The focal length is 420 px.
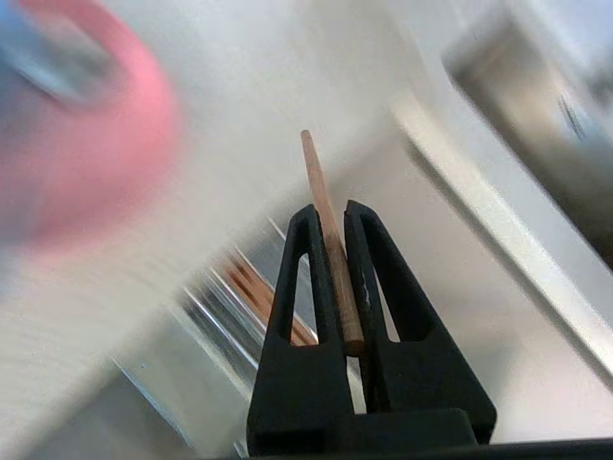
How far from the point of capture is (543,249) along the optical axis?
19.41 inches

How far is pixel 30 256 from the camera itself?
233mm

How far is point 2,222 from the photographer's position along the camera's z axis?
0.232 metres

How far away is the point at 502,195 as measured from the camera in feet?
1.597

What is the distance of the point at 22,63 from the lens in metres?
0.250

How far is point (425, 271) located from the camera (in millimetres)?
671

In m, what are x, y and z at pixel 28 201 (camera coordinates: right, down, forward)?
(-0.164, -0.017, 0.242)

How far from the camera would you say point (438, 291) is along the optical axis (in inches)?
26.81

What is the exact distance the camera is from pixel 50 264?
0.774 ft

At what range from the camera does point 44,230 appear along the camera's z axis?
241 mm
